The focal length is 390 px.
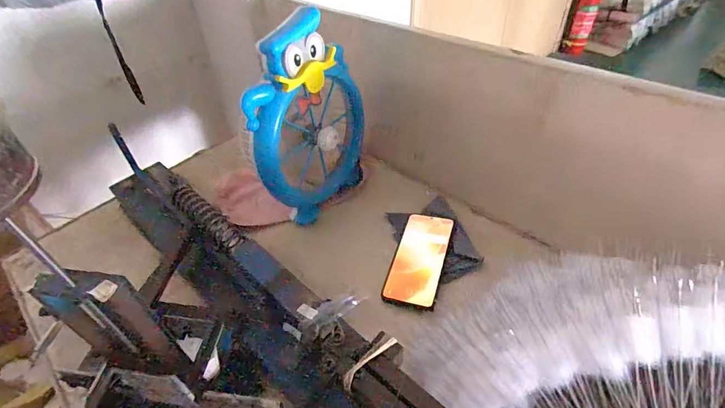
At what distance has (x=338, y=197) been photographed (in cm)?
69.6

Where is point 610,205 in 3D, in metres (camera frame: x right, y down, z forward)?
(0.318, 0.001, 0.511)

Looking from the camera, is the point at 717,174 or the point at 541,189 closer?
the point at 717,174

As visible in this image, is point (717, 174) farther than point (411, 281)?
No

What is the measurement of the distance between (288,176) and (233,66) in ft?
2.364

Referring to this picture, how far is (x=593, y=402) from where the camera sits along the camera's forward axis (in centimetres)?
34.9

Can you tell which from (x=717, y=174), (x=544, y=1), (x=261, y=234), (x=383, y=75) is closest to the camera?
(x=717, y=174)

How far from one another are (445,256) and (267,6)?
58.9 centimetres

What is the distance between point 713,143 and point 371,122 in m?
0.483

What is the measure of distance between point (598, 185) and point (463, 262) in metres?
0.204

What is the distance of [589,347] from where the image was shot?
33.8 cm

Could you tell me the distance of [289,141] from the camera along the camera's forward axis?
0.591 metres

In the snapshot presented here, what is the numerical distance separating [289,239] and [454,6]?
1.677m

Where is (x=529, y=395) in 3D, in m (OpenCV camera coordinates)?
(0.148, 0.169, 0.353)

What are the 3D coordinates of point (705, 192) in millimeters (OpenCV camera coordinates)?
(376, -13, 438)

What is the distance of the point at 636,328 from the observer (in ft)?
1.070

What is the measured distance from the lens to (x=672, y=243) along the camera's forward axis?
47.1 centimetres

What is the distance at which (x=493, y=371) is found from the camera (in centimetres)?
36.5

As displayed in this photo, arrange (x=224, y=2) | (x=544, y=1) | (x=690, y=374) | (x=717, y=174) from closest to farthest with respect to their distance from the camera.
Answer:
(x=690, y=374) < (x=717, y=174) < (x=224, y=2) < (x=544, y=1)

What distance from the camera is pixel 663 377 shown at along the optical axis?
0.328m

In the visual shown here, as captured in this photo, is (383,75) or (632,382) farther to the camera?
(383,75)

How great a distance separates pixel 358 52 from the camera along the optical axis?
27.10 inches

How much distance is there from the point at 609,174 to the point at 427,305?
28.8 cm
